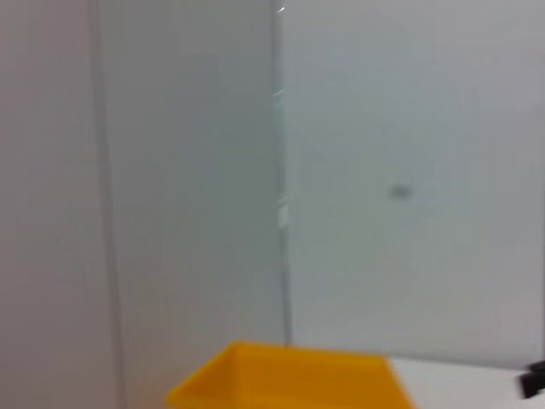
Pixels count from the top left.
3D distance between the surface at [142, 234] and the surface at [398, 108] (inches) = 16.9
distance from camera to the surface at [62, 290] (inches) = 18.8
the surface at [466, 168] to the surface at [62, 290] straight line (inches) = 22.4
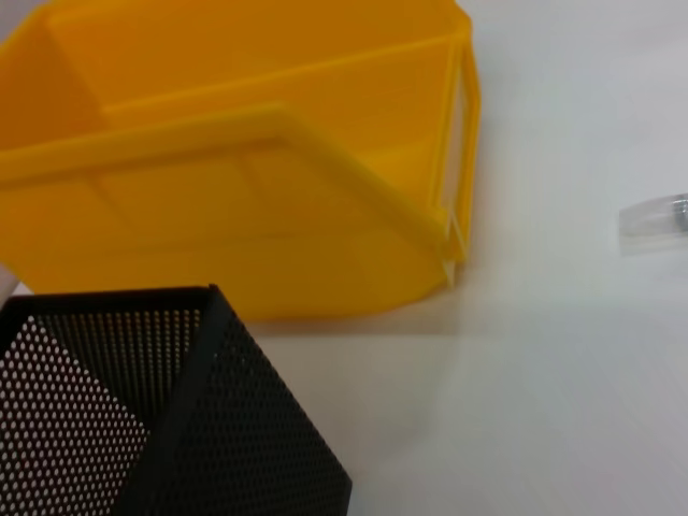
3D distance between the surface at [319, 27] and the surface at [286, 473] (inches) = 8.3
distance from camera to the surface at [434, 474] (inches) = 9.0
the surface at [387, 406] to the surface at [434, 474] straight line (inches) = 1.3
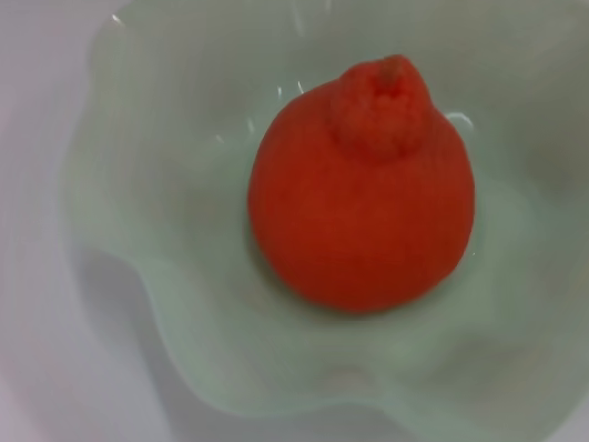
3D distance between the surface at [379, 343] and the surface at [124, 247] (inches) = 3.8
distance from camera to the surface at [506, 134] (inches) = 11.5
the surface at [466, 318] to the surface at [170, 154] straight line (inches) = 5.0
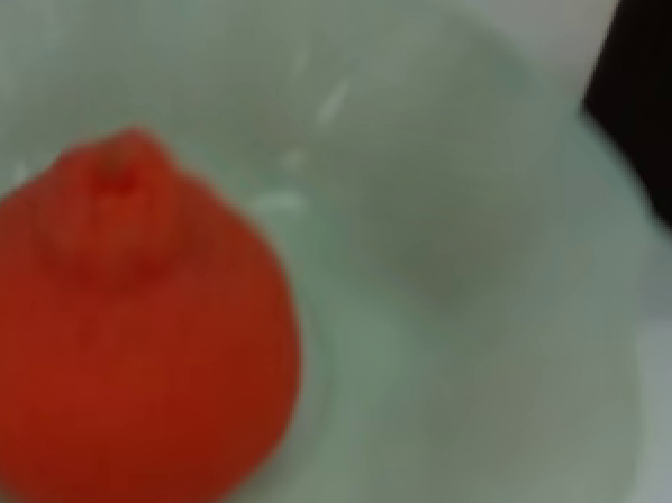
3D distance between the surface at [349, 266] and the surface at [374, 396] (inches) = 1.6
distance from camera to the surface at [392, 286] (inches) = 13.8
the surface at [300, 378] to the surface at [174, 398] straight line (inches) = 1.6
